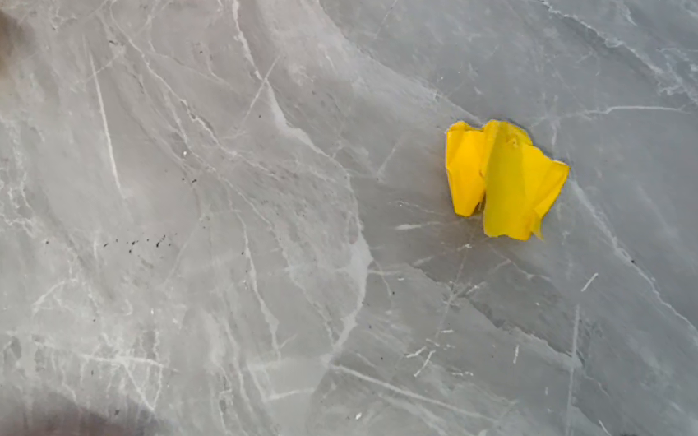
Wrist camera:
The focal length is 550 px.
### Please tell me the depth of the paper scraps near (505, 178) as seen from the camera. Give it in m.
0.246

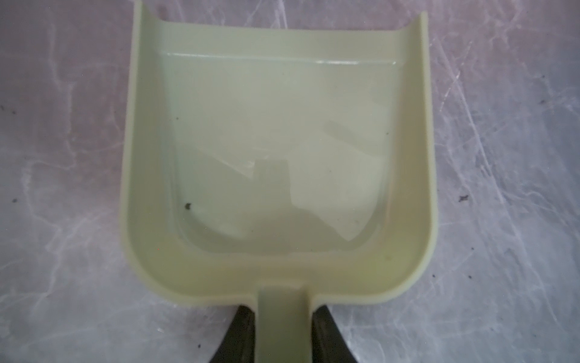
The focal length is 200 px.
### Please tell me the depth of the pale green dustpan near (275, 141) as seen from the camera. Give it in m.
0.099

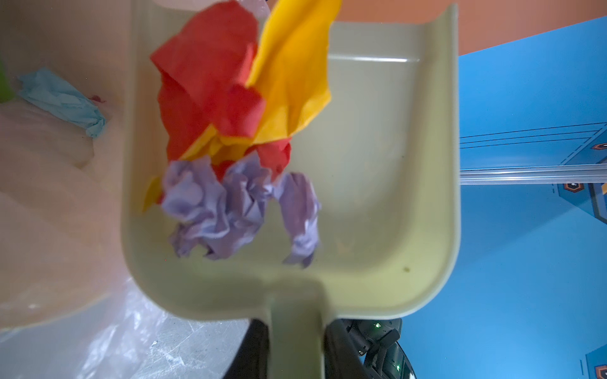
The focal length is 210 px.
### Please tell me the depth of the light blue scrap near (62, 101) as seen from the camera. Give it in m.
0.257

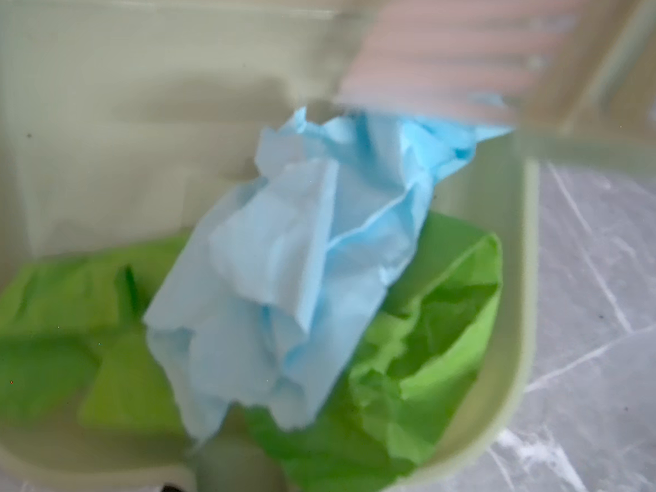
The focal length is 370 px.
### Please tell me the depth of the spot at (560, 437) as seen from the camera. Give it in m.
0.136

